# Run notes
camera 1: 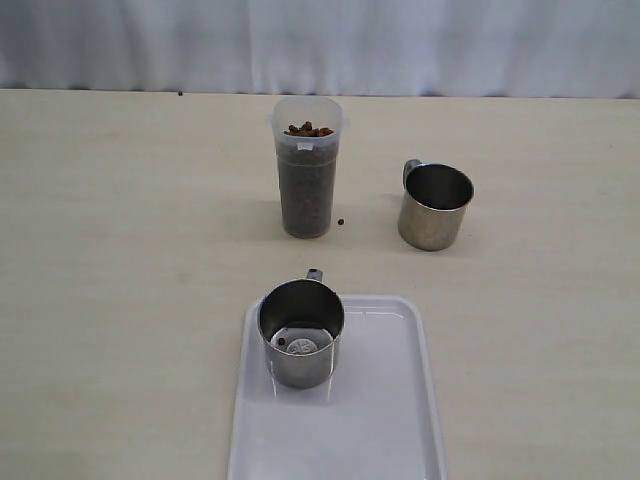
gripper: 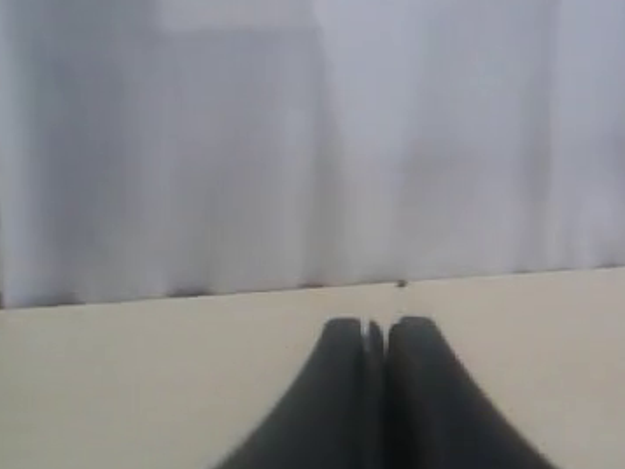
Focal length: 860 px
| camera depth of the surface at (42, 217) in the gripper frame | 62.4 cm |
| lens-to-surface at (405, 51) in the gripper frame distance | 58.5 cm |
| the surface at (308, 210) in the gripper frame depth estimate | 62.6 cm |
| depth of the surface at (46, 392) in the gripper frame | 55.2 cm |
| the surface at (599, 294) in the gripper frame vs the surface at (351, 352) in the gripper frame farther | the surface at (599, 294) in the gripper frame |
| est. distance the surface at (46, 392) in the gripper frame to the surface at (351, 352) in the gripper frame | 48.4 cm |
